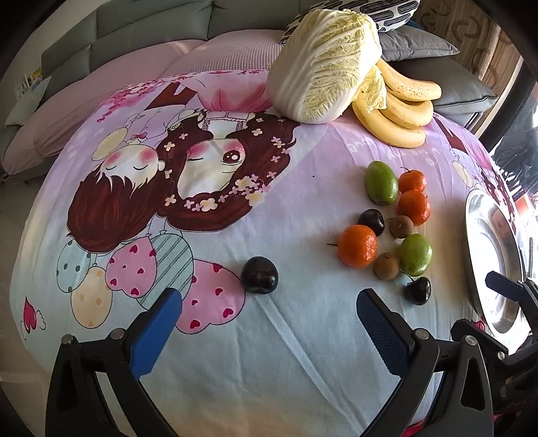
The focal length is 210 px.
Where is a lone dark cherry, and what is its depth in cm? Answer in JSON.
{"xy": [259, 275], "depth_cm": 14.8}
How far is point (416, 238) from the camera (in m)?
0.16
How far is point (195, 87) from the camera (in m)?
0.29
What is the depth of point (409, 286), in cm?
15.6
